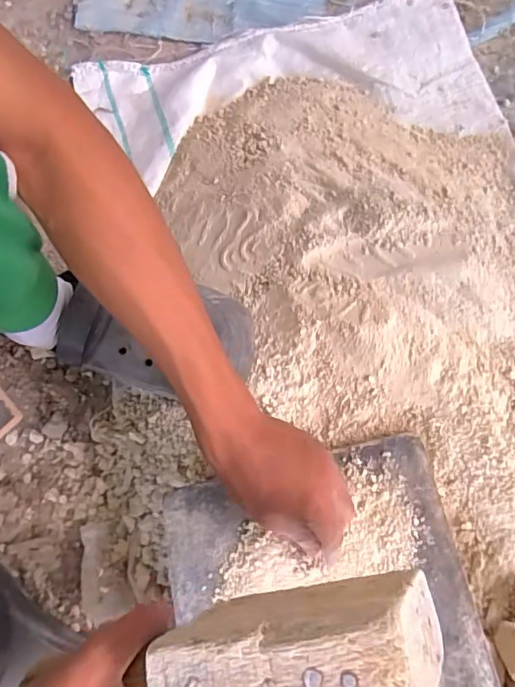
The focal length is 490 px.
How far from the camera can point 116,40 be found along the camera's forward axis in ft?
2.212

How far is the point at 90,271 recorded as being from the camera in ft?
1.022

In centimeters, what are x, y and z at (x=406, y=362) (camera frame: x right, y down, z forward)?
(14.1, 1.5, 45.5)

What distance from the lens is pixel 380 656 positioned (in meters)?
0.234

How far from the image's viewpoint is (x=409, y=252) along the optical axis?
48.1cm

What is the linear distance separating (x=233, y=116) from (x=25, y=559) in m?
0.551

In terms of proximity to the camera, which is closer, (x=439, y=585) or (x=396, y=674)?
(x=396, y=674)

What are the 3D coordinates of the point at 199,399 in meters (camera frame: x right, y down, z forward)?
(-0.040, 0.037, 0.351)

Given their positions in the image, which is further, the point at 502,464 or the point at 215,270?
the point at 215,270

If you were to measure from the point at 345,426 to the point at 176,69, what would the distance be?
53.1cm

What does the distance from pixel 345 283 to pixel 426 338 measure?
0.095 metres

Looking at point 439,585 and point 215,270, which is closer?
point 439,585

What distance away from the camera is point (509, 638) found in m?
0.427

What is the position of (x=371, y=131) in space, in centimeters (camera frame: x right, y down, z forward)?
(14.2, -26.6, 57.5)

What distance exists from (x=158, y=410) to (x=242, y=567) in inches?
6.74

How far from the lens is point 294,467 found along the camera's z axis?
36.8 centimetres

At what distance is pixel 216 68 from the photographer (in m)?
0.637

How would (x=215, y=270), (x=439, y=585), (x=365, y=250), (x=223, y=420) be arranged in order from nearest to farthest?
1. (x=223, y=420)
2. (x=439, y=585)
3. (x=365, y=250)
4. (x=215, y=270)

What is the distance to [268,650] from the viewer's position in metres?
0.254

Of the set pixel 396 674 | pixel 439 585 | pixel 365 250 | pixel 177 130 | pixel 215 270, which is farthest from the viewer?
pixel 177 130

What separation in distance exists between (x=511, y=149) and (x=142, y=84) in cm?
50.0

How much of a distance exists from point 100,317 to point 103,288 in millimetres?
142

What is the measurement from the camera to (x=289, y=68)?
0.628 meters
